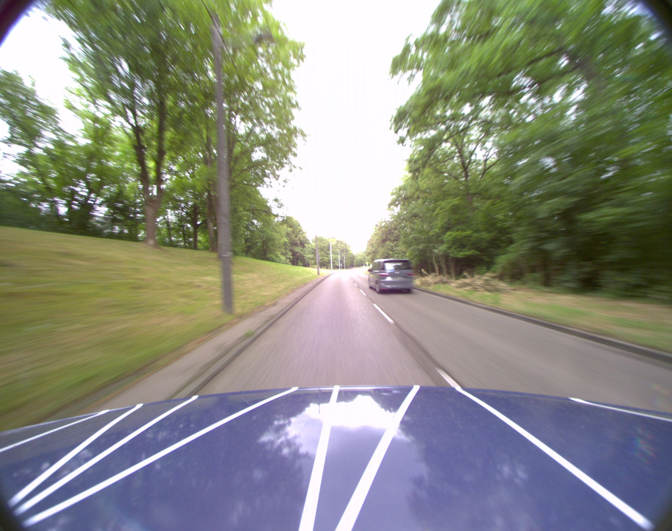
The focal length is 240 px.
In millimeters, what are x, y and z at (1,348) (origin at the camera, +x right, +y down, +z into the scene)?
(-5022, 1207, 3532)

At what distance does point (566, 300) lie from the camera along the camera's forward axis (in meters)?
8.38

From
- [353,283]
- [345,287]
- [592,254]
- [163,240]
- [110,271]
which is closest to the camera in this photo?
[110,271]

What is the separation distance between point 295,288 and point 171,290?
8.76 metres

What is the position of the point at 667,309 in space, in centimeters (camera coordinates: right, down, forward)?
(849, 106, 607)

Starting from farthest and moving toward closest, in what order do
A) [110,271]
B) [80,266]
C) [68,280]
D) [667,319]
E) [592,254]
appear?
[592,254] > [110,271] > [80,266] > [68,280] > [667,319]

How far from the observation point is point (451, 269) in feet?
62.2

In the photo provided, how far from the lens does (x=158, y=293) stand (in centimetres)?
790

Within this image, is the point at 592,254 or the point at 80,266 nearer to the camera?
the point at 80,266

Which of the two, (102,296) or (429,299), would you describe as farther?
(429,299)

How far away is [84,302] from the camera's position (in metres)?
5.66

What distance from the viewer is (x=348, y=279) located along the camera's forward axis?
28658 millimetres

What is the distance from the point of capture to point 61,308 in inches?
199

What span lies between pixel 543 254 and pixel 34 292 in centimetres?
1626

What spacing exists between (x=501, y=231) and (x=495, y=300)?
10.4 meters

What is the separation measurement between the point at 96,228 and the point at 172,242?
11.0 m

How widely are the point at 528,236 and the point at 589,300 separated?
354 centimetres

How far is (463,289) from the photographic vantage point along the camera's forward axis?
1077 centimetres

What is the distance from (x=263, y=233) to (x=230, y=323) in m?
45.7

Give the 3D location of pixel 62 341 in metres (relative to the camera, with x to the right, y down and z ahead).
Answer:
(-4.78, 1.26, 4.10)

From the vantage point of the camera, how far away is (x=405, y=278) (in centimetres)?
1064

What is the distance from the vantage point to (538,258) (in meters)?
10.0

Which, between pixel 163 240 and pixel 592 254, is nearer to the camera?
pixel 592 254
